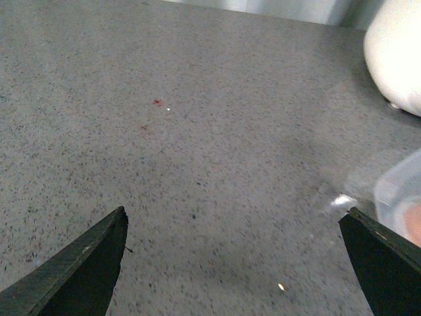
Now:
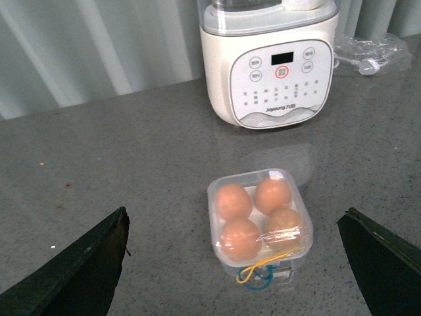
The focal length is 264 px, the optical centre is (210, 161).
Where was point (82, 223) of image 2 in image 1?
[176, 163]
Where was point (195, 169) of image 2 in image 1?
[338, 146]
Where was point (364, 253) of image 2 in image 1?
on the gripper
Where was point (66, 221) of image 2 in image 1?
[154, 152]
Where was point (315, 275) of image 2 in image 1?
out of view
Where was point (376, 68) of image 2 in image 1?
out of view
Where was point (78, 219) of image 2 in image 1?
[170, 155]
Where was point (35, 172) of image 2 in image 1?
[113, 67]
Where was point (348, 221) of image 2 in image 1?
on the gripper
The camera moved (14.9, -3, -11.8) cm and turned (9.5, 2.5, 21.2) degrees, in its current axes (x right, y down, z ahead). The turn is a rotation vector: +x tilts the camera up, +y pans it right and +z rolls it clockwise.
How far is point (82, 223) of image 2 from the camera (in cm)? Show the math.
In image 1: (176, 163)
Lens distortion: small
Without the rotation = (176, 163) rotated by (-9.5, -2.5, -21.2) degrees = (175, 221)
Disparity in x = 175 - 82 = 93 px
Pixels from centre = 175 - 210 = -35 px
Depth = (focal length * move right - pixels from centre * move ahead) / disparity = (264 * 14.9 - (-35) * (-11.8)) / 93 = (3933.6 - 413) / 93 = 3520.6 / 93 = 37.9 cm
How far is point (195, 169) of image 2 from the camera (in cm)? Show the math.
In image 1: (338, 146)
Lens distortion: small
Without the rotation = (338, 146) rotated by (-9.5, -2.5, -21.2) degrees = (317, 147)
Disparity in x = 317 - 195 = 122 px
Pixels from centre = 317 - 210 = 107 px
Depth = (focal length * move right - pixels from centre * move ahead) / disparity = (264 * 14.9 - 107 * (-11.8)) / 122 = (3933.6 - (-1262.6)) / 122 = 5196.2 / 122 = 42.6 cm
